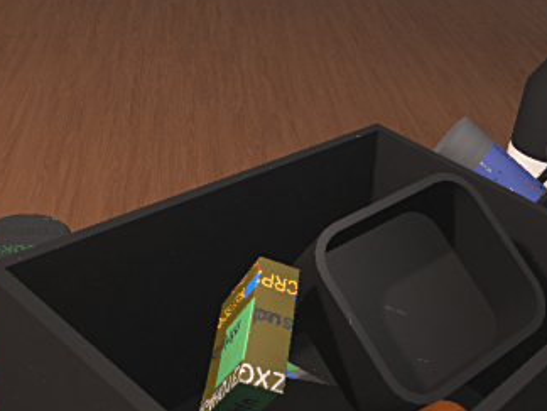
In terms of distance to the camera, which is greater: the bin at <414, 296> or the box at <250, 347>? Answer: the bin
Please report the distance between the lens and pixel <515, 178>. Roughly is fine. Don't use digits. Answer: eighty-five centimetres
Range to pixel <71, 193>? Roughly is fine. Don't use digits. Answer: one hundred five centimetres
Relative to the camera, is pixel <510, 222> farther off than pixel <527, 166>? Answer: no
Camera distance of pixel <333, 337>? Roughly is fine. Don't use digits. Answer: fifty-six centimetres
Tell me the distance between the box at <250, 347> and the bin at <414, 296>. Roughly is fine. Don't use digits. Answer: eighteen centimetres
